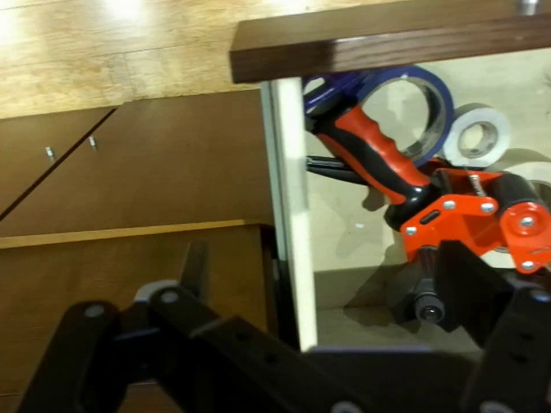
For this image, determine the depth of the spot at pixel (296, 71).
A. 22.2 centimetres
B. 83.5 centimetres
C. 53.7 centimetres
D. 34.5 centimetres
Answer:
A
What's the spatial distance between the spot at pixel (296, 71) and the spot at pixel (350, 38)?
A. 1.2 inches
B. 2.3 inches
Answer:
A
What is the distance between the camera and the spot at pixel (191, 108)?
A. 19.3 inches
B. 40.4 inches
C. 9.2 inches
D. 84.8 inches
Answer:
B
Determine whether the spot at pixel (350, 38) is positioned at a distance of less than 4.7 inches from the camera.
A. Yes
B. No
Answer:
B
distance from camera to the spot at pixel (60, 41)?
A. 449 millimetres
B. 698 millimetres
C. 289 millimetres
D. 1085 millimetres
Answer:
D
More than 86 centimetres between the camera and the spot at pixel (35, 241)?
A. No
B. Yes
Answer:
A
